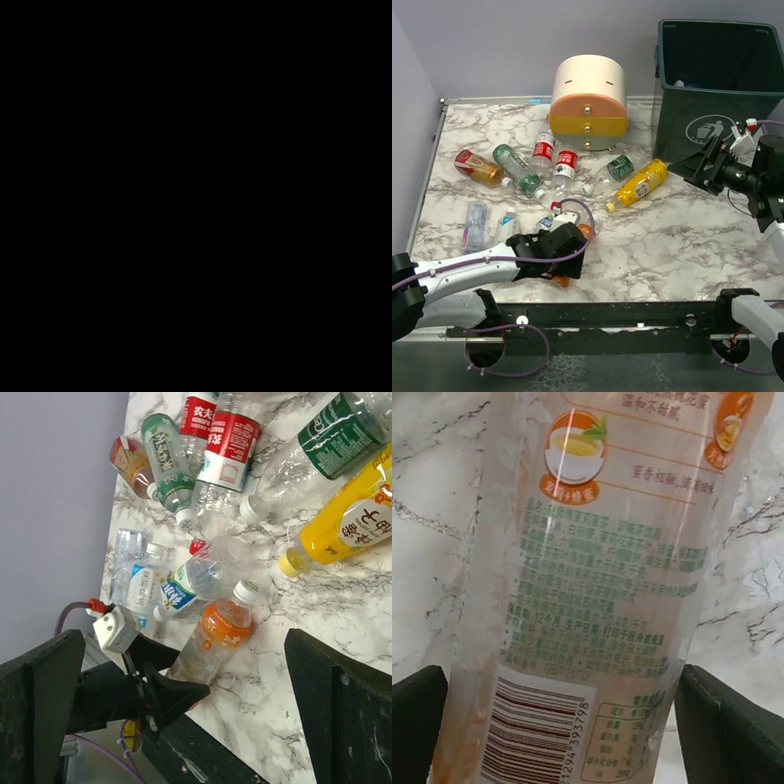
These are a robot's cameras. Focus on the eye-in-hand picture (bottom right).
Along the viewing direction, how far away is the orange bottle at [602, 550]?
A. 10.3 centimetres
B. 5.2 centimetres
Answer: A. 10.3 centimetres
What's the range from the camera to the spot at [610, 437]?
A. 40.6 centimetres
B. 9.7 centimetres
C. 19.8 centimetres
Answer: B. 9.7 centimetres
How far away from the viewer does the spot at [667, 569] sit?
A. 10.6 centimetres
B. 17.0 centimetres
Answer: A. 10.6 centimetres
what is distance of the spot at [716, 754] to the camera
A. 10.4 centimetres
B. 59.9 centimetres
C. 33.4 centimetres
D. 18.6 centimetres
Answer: A. 10.4 centimetres
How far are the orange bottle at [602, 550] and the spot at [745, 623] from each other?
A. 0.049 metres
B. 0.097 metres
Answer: B. 0.097 metres
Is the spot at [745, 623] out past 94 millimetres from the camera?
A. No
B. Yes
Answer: B. Yes
